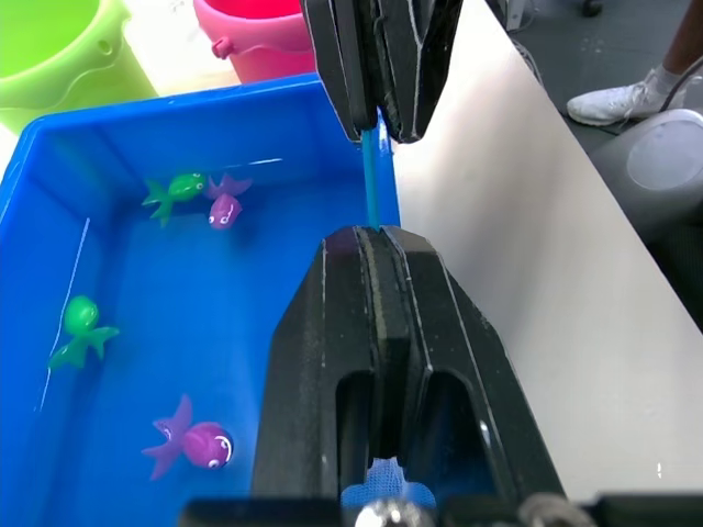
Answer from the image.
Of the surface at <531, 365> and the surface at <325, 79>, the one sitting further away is the surface at <531, 365>.
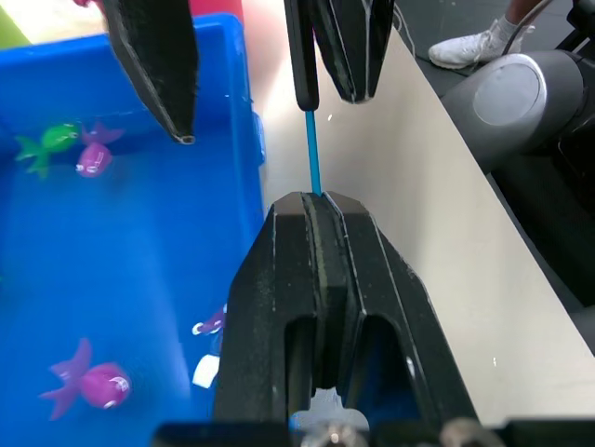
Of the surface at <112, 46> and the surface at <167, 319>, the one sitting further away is the surface at <167, 319>.
